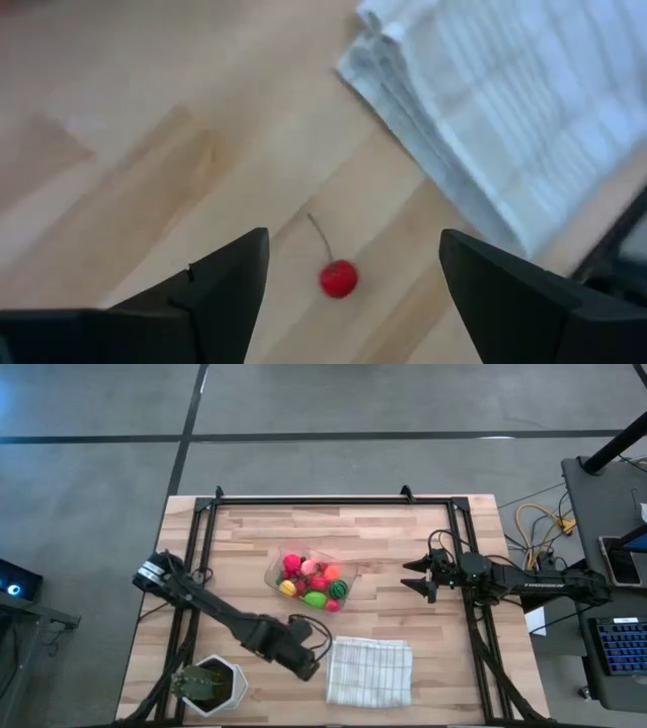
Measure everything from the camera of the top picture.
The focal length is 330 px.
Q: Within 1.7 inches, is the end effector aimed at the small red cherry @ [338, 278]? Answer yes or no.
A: no
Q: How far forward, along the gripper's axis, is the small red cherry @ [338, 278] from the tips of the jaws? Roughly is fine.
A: 3 inches ahead.
